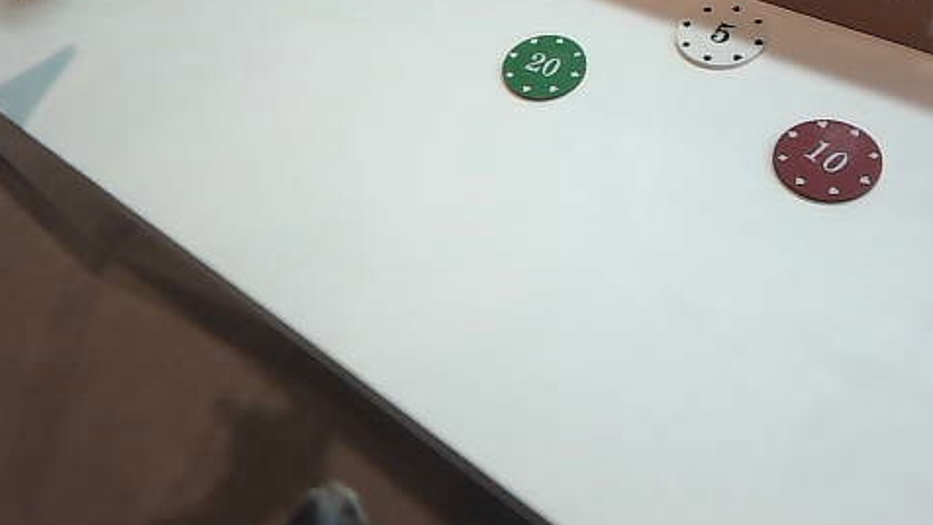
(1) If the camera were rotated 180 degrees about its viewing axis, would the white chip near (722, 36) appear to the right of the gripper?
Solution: no
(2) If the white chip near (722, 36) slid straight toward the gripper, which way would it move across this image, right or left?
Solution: left
